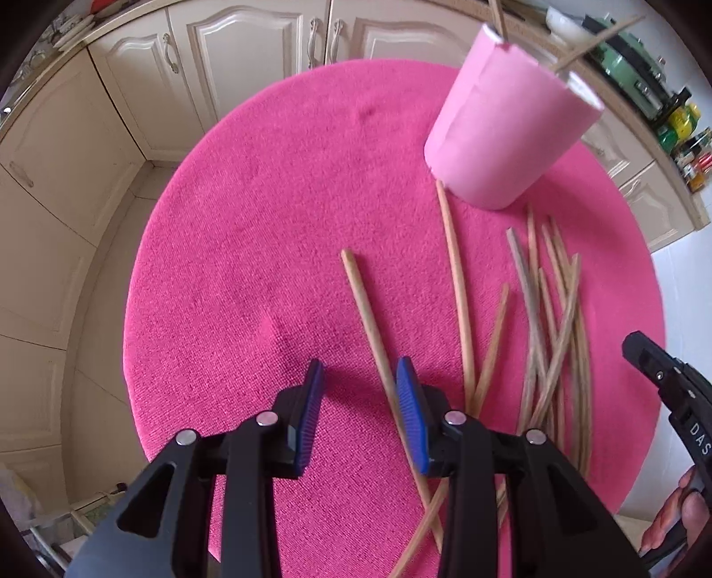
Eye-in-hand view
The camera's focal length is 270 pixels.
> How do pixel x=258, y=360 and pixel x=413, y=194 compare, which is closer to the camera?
pixel x=258, y=360
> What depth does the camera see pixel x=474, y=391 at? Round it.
13 cm
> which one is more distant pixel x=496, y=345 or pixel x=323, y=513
pixel x=496, y=345
